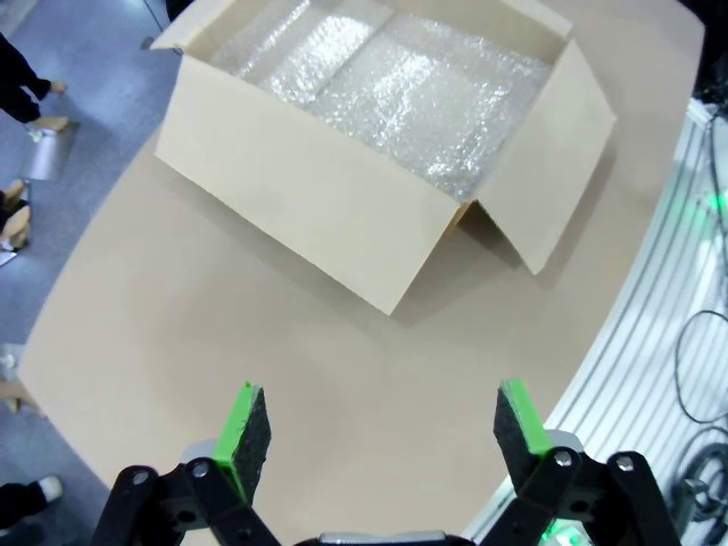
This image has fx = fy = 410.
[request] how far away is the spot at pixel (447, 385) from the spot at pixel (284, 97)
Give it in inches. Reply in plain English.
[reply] Around 14.8 inches.
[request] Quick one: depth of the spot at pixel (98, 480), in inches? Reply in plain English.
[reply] Depth: 49.6 inches.
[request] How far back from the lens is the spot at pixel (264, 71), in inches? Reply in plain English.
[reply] It's 18.0 inches away.
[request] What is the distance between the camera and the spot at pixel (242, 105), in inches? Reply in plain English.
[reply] Around 14.9 inches.
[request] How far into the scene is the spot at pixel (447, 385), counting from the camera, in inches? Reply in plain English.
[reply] Roughly 16.5 inches from the viewpoint.
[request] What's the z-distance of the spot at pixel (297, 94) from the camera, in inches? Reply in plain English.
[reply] The camera is 17.8 inches from the spot at pixel (297, 94).
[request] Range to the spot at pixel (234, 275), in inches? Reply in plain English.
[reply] It's 17.5 inches away.
